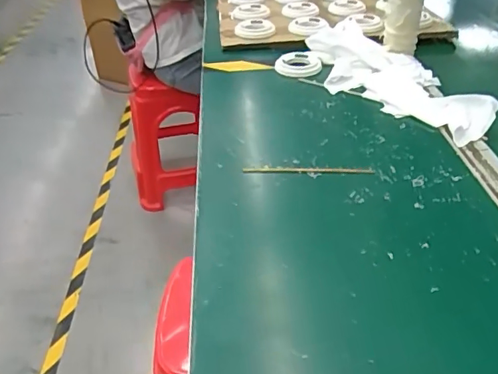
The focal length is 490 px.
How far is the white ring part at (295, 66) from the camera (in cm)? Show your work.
Endpoints: (274, 65), (322, 65)
Real size ≈ 7.7 cm
Size in pixels = 322 - 274 = 48 px
Depth = focal length * real size / size in pixels = 490 * 7.7 / 48 = 78.6 cm
